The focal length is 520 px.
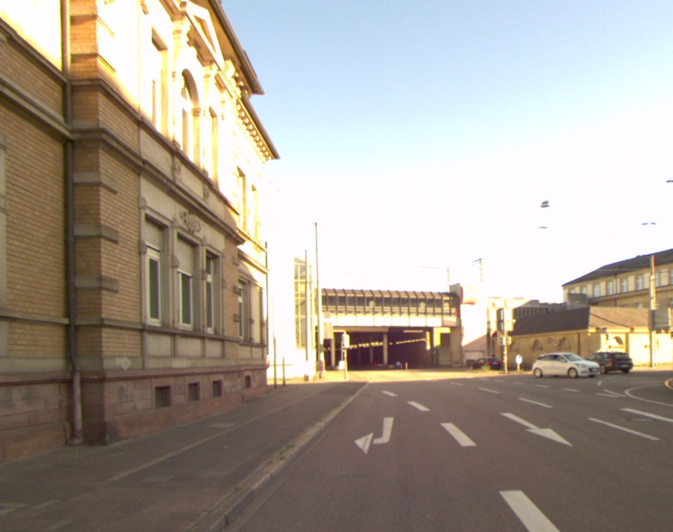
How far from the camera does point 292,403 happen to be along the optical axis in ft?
57.7

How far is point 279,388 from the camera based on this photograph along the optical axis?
2571 cm

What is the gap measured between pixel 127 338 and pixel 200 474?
361 centimetres

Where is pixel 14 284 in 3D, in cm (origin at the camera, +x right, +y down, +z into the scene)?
(-448, 33, 803)

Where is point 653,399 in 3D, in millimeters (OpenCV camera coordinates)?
(9644, 3967, 14507)

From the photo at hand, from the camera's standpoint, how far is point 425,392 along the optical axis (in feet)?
70.4

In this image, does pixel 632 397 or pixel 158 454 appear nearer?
pixel 158 454

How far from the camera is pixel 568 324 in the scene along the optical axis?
48.3 metres

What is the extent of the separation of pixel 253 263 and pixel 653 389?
15.6m

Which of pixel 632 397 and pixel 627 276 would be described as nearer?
pixel 632 397

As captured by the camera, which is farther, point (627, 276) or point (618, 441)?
point (627, 276)

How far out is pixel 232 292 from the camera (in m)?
16.1

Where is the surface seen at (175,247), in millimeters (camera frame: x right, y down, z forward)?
(-3442, -301, 12230)

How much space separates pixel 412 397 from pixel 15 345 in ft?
48.2

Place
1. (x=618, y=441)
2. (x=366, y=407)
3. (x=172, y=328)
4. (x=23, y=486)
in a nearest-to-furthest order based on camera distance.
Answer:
(x=23, y=486) → (x=618, y=441) → (x=172, y=328) → (x=366, y=407)

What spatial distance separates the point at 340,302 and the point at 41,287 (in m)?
59.4

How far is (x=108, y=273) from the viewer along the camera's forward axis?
31.2 feet

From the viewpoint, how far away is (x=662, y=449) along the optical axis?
7621mm

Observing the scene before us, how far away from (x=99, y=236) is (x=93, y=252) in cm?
27

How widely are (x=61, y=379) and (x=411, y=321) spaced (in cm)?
6025

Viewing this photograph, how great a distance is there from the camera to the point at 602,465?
6.73 metres

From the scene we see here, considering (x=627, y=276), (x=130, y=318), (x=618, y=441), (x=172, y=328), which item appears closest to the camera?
(x=618, y=441)

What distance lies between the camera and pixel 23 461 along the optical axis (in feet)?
24.6
